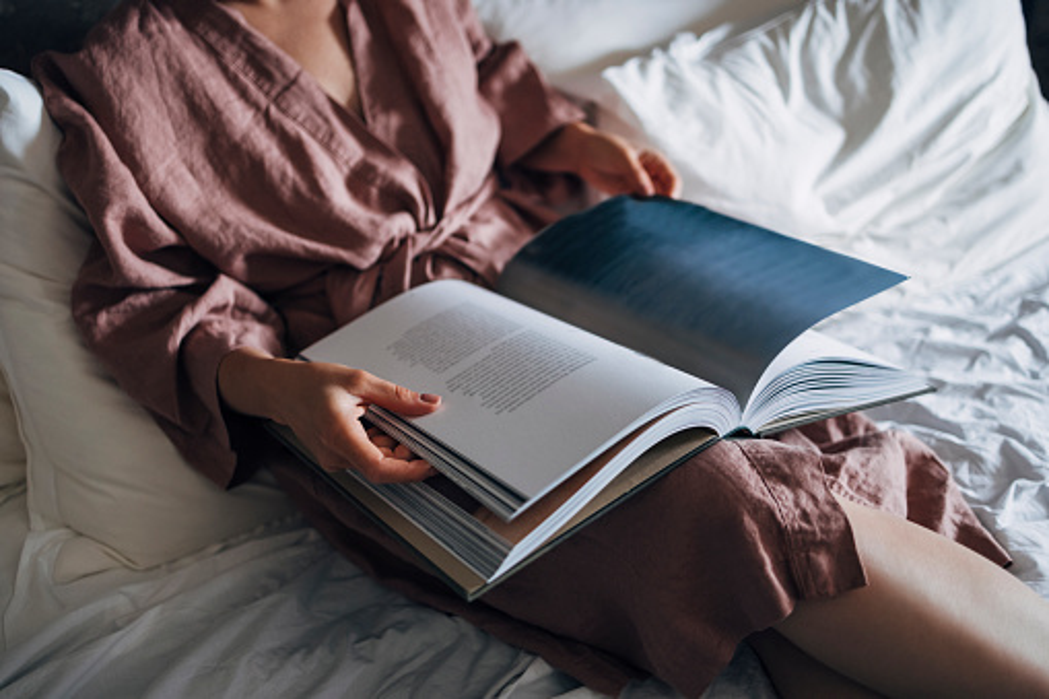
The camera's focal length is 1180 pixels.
ok so the open book and the spot at pixel column 172, row 38, which one is further away from the camera in this shot
Options: the spot at pixel column 172, row 38 | the open book

the spot at pixel column 172, row 38

Quick one: depth of the spot at pixel column 433, row 114?
Options: 1.050 meters | 0.525 meters | 2.102 meters | 4.207 meters

1.050 meters

How far back from the book page @ column 505, row 380 is the spot at pixel column 188, row 283 along the optical axis?
Options: 0.068 meters | 0.105 meters | 0.161 meters

0.161 meters

how far the book page @ column 505, row 380 from the open book @ column 602, row 372
Options: 0.150 meters | 0.065 meters | 0.099 meters | 0.227 meters

0.065 meters

